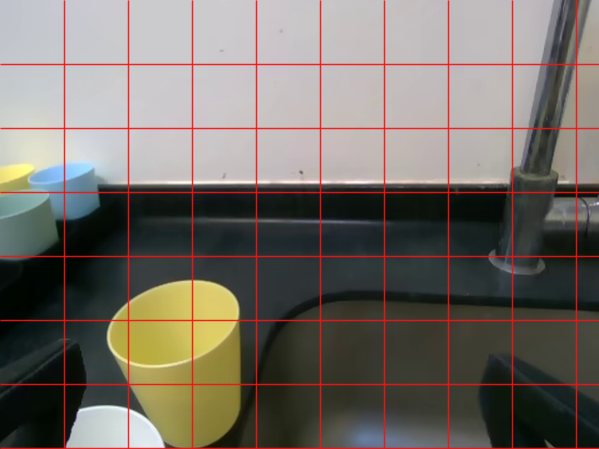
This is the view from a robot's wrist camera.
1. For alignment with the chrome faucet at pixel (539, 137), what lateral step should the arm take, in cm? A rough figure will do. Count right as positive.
21
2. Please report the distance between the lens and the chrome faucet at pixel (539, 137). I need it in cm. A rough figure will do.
34
